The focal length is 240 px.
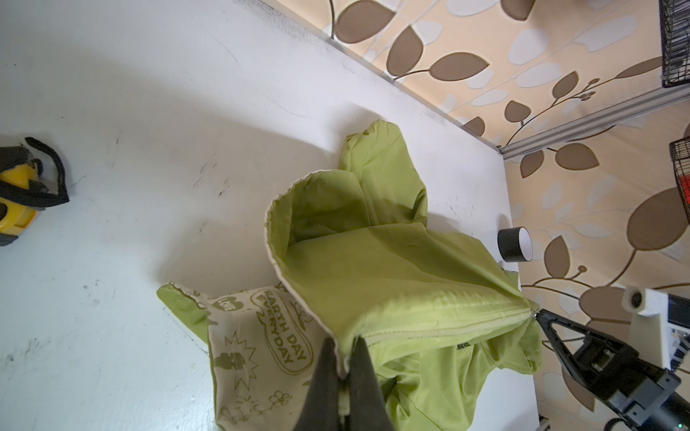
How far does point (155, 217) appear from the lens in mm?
232

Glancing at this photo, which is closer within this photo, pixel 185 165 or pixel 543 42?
pixel 185 165

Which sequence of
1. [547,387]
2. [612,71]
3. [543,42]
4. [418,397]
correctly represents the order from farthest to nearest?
1. [547,387]
2. [612,71]
3. [543,42]
4. [418,397]

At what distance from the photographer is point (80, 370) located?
0.619ft

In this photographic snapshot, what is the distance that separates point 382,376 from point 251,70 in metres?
0.41

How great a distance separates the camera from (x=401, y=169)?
0.42m

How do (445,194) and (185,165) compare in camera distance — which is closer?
(185,165)

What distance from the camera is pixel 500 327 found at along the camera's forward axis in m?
0.23

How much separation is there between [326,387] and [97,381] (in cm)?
24.4

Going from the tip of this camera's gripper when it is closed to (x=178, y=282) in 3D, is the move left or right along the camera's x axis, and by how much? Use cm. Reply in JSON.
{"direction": "left", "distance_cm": 16.1}

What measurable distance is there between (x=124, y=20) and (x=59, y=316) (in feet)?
0.88

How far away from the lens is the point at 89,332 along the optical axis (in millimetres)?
195

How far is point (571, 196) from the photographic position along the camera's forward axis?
67.3cm

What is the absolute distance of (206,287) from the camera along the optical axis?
0.25m

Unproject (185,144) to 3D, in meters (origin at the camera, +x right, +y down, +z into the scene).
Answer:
(-0.171, -0.072, 0.257)

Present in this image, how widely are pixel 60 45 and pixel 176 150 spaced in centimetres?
11.7

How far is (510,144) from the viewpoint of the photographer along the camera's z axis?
0.78 metres

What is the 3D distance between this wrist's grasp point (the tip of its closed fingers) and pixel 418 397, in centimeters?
31.0

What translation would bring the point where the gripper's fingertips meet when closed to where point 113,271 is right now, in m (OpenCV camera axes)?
(-0.201, -0.005, 0.114)

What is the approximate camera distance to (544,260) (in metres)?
0.70

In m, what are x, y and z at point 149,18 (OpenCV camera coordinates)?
(-0.210, -0.200, 0.258)

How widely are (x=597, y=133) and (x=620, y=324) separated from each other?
1.507ft

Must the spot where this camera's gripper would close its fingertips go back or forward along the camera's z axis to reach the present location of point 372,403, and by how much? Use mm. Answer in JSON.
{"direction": "back", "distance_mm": 32}

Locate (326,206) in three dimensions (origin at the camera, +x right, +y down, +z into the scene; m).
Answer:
(-0.023, -0.011, 0.303)

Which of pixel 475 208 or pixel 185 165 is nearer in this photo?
pixel 185 165

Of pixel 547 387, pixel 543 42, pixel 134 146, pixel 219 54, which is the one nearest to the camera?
pixel 134 146

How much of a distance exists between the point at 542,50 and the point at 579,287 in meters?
0.56
